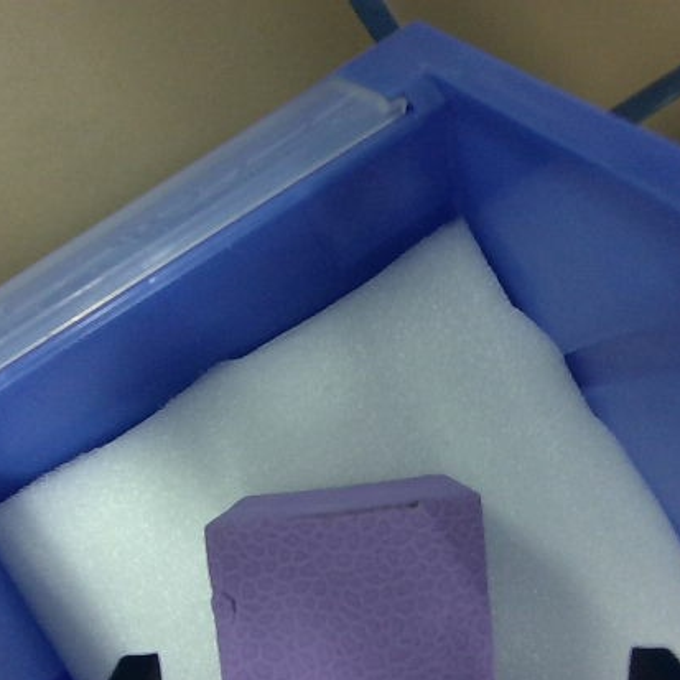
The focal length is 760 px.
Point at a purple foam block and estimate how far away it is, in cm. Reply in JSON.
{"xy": [353, 605], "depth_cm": 16.8}
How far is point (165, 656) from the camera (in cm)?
22.1
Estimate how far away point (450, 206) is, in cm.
22.2
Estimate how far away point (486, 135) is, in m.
0.178
